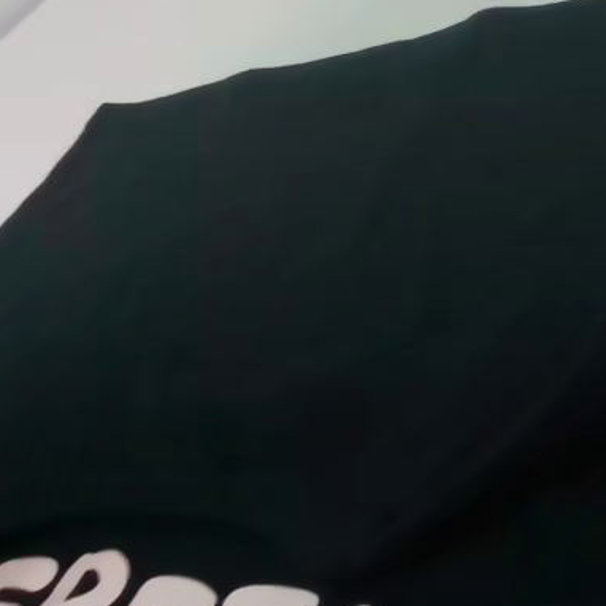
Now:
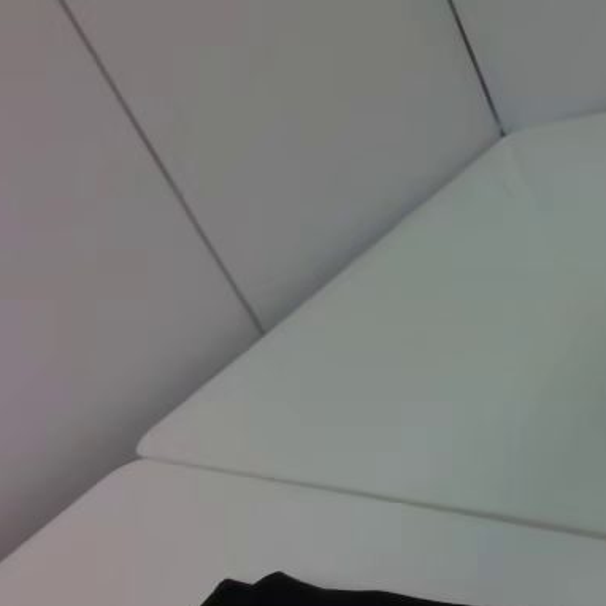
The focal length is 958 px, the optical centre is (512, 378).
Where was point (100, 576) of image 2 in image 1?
out of view
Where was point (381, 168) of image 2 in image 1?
out of view
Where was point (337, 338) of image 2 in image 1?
out of view
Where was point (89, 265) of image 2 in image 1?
out of view
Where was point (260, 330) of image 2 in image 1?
out of view
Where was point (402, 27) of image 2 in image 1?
out of view
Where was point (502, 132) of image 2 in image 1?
out of view
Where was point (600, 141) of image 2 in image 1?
out of view
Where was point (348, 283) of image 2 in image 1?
out of view
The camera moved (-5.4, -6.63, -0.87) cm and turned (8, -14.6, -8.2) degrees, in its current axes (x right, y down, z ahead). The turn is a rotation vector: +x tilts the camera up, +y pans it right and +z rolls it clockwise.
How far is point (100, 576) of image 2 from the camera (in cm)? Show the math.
In image 1: out of view, so can't triangulate
Depth ≈ 64.9 cm
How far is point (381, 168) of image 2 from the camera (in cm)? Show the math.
In image 1: out of view, so can't triangulate
Depth ≈ 102.4 cm
